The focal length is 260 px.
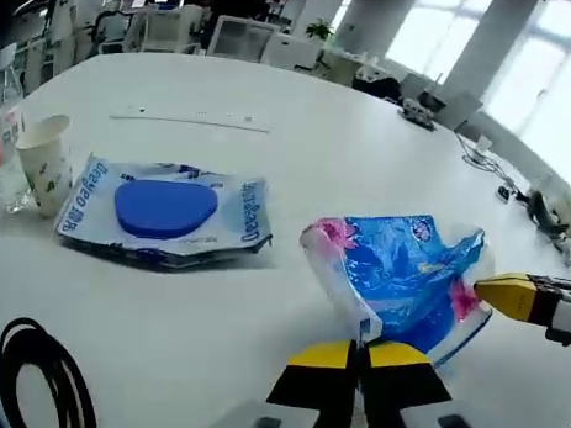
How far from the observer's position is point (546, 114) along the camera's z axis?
1179 mm

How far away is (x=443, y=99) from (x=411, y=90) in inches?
14.76

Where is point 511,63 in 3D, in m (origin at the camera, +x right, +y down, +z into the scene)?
(1.957, -1.511, 1.441)

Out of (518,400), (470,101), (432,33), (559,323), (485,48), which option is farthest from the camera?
(432,33)

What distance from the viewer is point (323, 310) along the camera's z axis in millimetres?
201

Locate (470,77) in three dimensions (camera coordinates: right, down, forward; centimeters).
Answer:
(181.0, -151.1, 194.7)

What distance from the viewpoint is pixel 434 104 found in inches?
79.76

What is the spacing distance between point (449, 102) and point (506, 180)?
50.41 inches

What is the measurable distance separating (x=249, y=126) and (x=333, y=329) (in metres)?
0.346

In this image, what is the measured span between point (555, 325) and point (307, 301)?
19.3cm

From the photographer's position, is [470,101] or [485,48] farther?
[485,48]

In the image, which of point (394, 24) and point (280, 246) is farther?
point (394, 24)

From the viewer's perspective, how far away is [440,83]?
2.367 metres

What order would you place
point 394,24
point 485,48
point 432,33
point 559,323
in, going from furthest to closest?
point 394,24, point 432,33, point 485,48, point 559,323

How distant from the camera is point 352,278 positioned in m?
0.121

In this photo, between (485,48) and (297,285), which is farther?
(485,48)

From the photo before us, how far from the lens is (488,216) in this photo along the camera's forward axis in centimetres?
43.4

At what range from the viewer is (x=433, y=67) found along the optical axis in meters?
2.574

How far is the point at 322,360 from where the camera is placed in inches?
3.25

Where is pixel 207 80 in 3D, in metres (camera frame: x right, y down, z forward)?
(-0.211, -0.324, 0.571)

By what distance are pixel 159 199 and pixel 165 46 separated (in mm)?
2578

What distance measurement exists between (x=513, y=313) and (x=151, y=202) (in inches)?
12.31

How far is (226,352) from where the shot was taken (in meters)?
0.158
